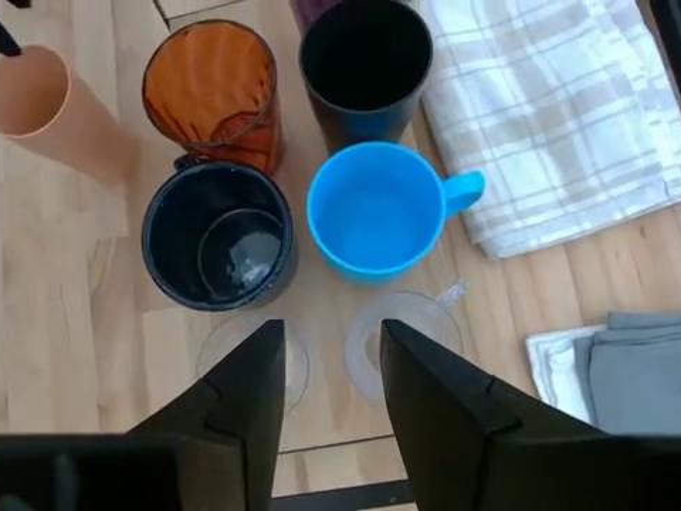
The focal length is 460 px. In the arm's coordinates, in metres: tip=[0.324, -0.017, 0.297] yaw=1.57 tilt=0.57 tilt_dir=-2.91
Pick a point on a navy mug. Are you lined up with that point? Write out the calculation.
Navy mug: at (217, 233)
Going straight down, the gripper lands at: (356, 348)
Offset right in the picture ≈ -0.114 m
Offset up in the picture ≈ 0.095 m
Picture right, in the arm's axes = (cos(yaw), sin(yaw)) = (cos(1.57), sin(1.57)) = (0.001, 1.000)
Picture up, in the arm's axes = (-sin(yaw), cos(yaw)) = (-1.000, 0.001)
Move = offset right * picture right + offset up * picture up = -0.114 * (0.001, 1.000) + 0.095 * (-1.000, 0.001) = (-0.095, -0.114) m
Goal = tip + move = (0.324, -0.017) + (-0.095, -0.114) = (0.229, -0.131) m
Length of the move = sqrt((-0.095)^2 + (-0.114)^2) = 0.148 m
Lined up (within 0.02 m)? 0.148 >= 0.02, so no
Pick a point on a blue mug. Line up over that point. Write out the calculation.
Blue mug: at (378, 213)
Going straight down, the gripper lands at: (356, 348)
Offset right in the picture ≈ 0.020 m
Offset up in the picture ≈ 0.106 m
Picture right, in the arm's axes = (cos(yaw), sin(yaw)) = (cos(1.57), sin(1.57)) = (0.001, 1.000)
Picture up, in the arm's axes = (-sin(yaw), cos(yaw)) = (-1.000, 0.001)
Move = offset right * picture right + offset up * picture up = 0.020 * (0.001, 1.000) + 0.106 * (-1.000, 0.001) = (-0.106, 0.020) m
Goal = tip + move = (0.324, -0.017) + (-0.106, 0.020) = (0.218, 0.003) m
Length of the move = sqrt((-0.106)^2 + 0.020^2) = 0.108 m
Lined up to begin with (within 0.02 m)? 0.108 >= 0.02, so no
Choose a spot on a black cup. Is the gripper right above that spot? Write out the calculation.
Black cup: at (363, 57)
Going straight down, the gripper lands at: (356, 348)
Offset right in the picture ≈ 0.012 m
Offset up in the picture ≈ 0.190 m
Picture right, in the arm's axes = (cos(yaw), sin(yaw)) = (cos(1.57), sin(1.57)) = (0.001, 1.000)
Picture up, in the arm's axes = (-sin(yaw), cos(yaw)) = (-1.000, 0.001)
Move = offset right * picture right + offset up * picture up = 0.012 * (0.001, 1.000) + 0.190 * (-1.000, 0.001) = (-0.190, 0.012) m
Goal = tip + move = (0.324, -0.017) + (-0.190, 0.012) = (0.134, -0.005) m
Length of the move = sqrt((-0.190)^2 + 0.012^2) = 0.190 m
Lined up (within 0.02 m)? 0.190 >= 0.02, so no
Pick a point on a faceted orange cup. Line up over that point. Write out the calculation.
Faceted orange cup: at (212, 92)
Going straight down, the gripper lands at: (356, 348)
Offset right in the picture ≈ -0.102 m
Offset up in the picture ≈ 0.188 m
Picture right, in the arm's axes = (cos(yaw), sin(yaw)) = (cos(1.57), sin(1.57)) = (0.001, 1.000)
Picture up, in the arm's axes = (-sin(yaw), cos(yaw)) = (-1.000, 0.001)
Move = offset right * picture right + offset up * picture up = -0.102 * (0.001, 1.000) + 0.188 * (-1.000, 0.001) = (-0.188, -0.102) m
Goal = tip + move = (0.324, -0.017) + (-0.188, -0.102) = (0.136, -0.119) m
Length of the move = sqrt((-0.188)^2 + (-0.102)^2) = 0.214 m
Lined up to begin with (within 0.02 m)? 0.214 >= 0.02, so no
